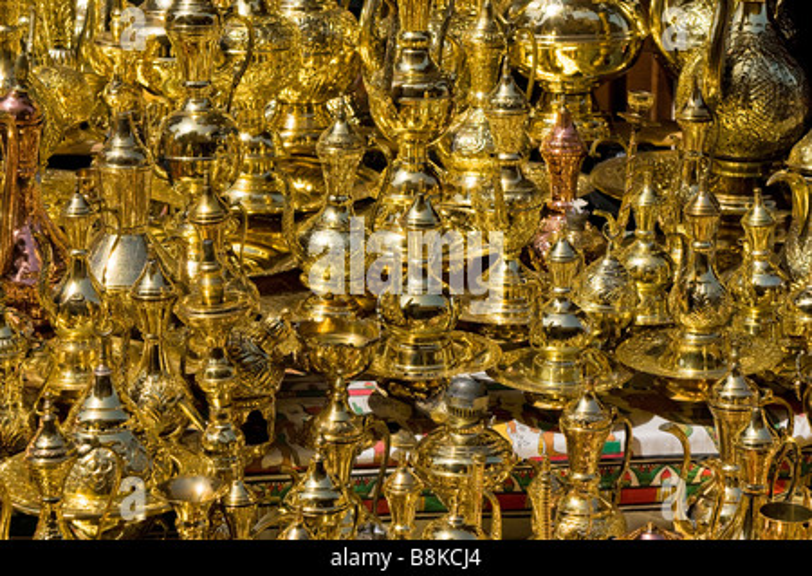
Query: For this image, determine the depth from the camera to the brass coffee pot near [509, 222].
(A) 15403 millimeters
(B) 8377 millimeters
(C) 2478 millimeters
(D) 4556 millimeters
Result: C
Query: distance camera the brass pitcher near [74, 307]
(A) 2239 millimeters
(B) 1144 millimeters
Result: A
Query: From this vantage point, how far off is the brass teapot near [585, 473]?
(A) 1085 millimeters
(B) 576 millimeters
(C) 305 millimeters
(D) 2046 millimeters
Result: D
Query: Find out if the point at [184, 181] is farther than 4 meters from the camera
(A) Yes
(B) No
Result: B
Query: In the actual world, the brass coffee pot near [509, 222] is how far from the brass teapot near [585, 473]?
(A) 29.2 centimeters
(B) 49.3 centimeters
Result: B
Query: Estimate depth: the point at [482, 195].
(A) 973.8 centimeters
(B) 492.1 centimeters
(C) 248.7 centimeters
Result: C
